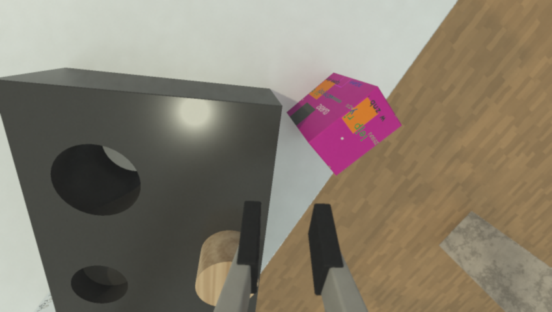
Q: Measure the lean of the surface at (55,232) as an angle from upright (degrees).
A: 90 deg
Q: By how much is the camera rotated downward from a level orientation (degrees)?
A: 65 deg
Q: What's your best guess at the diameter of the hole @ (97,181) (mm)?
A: 50mm
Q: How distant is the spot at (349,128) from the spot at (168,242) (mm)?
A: 146mm
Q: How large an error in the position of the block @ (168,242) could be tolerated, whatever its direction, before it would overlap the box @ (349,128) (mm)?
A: 16mm
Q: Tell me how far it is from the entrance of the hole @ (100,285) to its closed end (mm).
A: 16mm
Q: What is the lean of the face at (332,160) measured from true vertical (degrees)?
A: 90 deg
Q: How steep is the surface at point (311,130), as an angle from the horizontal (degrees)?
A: 90 deg
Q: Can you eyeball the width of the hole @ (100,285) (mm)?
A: 38mm
